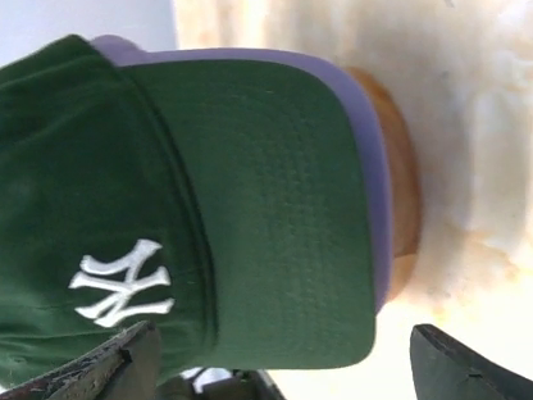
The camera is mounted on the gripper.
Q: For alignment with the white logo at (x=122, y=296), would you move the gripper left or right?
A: My answer: left.
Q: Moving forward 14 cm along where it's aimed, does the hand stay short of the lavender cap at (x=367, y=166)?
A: no
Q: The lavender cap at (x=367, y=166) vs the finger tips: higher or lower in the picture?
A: The lavender cap at (x=367, y=166) is higher in the picture.
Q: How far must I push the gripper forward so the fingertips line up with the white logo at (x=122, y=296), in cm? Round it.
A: 4 cm.
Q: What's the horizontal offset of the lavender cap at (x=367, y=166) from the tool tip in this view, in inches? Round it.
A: Just about 1 in right.
